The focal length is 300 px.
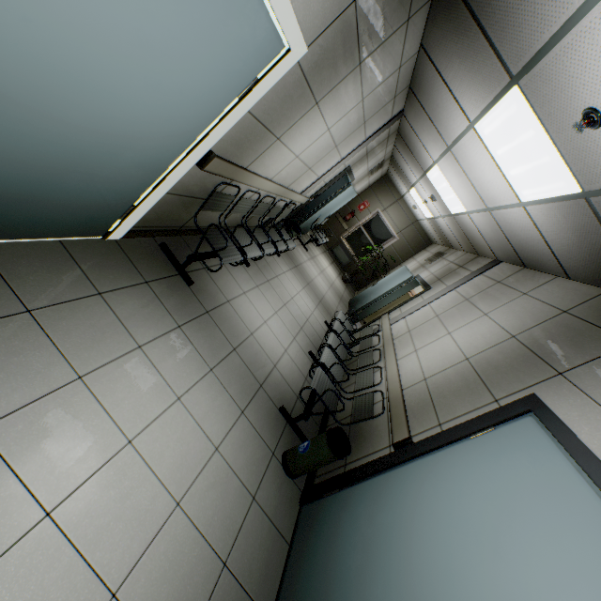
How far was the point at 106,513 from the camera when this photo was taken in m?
1.58

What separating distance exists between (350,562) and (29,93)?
9.97 feet

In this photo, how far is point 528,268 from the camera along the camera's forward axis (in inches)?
164

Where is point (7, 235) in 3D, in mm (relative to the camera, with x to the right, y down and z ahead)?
(-1822, -405, 1865)

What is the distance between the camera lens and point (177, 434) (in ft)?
7.12

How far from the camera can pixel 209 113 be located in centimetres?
203

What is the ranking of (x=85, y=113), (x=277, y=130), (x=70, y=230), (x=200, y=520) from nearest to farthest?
(x=85, y=113) < (x=200, y=520) < (x=70, y=230) < (x=277, y=130)

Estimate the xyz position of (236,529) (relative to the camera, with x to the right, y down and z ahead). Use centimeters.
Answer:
(-46, 162, 213)

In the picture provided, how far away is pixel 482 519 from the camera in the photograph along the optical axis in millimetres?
1704

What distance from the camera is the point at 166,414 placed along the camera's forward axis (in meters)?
2.18

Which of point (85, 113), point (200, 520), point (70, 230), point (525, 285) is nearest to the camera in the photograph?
point (85, 113)

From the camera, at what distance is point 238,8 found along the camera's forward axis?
149cm

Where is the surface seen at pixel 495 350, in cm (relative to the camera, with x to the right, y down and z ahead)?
(196, 51, 303)

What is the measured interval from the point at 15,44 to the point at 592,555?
3.06 m

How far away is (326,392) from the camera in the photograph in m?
3.48

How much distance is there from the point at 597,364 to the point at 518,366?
1.76ft

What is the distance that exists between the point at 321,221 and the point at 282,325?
5555 mm

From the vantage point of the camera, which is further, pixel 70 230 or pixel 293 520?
pixel 293 520

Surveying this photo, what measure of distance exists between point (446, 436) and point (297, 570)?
1488mm

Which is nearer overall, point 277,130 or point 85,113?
point 85,113

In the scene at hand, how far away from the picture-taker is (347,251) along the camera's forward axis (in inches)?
457

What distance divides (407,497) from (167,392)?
1910 millimetres

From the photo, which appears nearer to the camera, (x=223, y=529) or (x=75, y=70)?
(x=75, y=70)
